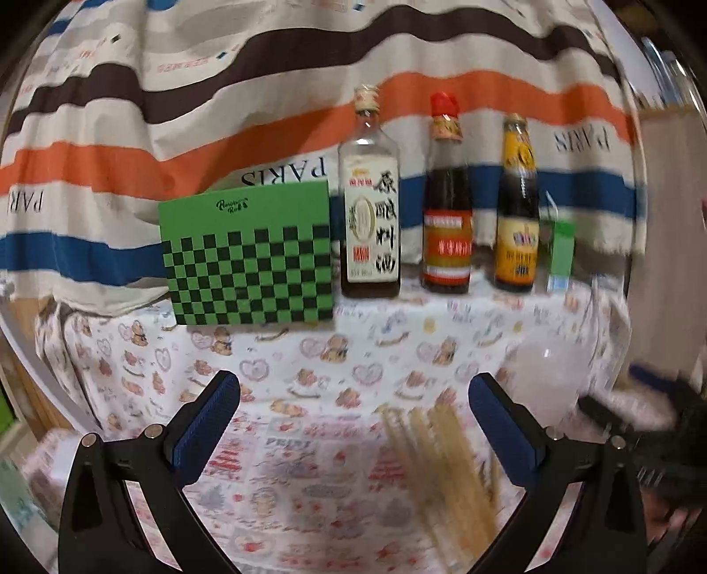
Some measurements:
From the viewpoint of this photo, the spot at (367, 247) is 29.6cm away.
The spot at (524, 430) and the spot at (347, 313) are 23.3cm apart.
Of the spot at (524, 430) and the spot at (347, 313), the more distant from the viewpoint is the spot at (347, 313).
Looking through the camera, the spot at (327, 170) is about 34.8cm away.
